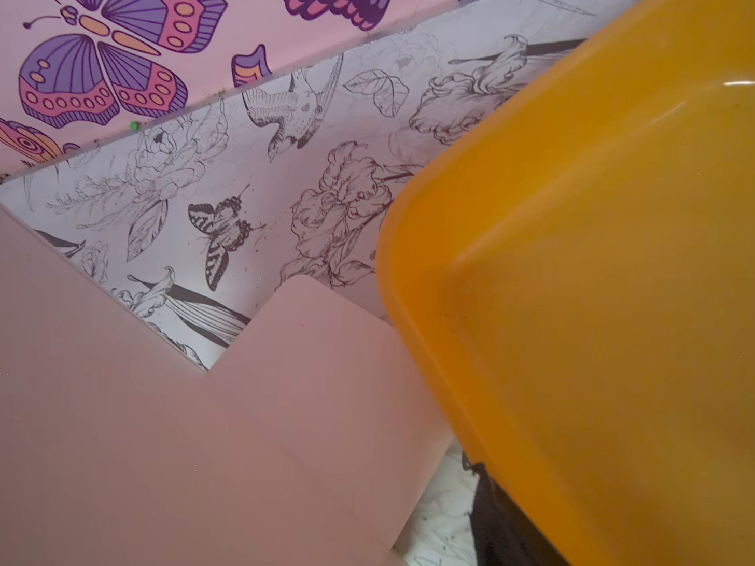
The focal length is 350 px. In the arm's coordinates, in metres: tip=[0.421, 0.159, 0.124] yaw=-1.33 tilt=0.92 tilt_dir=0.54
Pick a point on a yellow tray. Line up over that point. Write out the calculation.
Yellow tray: at (616, 266)
Spot straight below the gripper: (422, 481)
Error right in the image ≈ 0.108 m
Error up in the image ≈ 0.097 m
Image right, in the arm's axes = (cos(yaw), sin(yaw)) = (cos(-1.33), sin(-1.33)) = (0.238, -0.971)
Image up, in the arm's axes = (-sin(yaw), cos(yaw)) = (0.971, 0.238)
Move = error right × image right + error up × image up = 0.108 × (0.238, -0.971) + 0.097 × (0.971, 0.238) = (0.120, -0.082) m
Goal = tip + move = (0.421, 0.159) + (0.120, -0.082) = (0.541, 0.077) m
Length of the move = √(0.120² + (-0.082)²) = 0.145 m
Already lined up (within 0.02 m)? 0.145 ≥ 0.02, so no
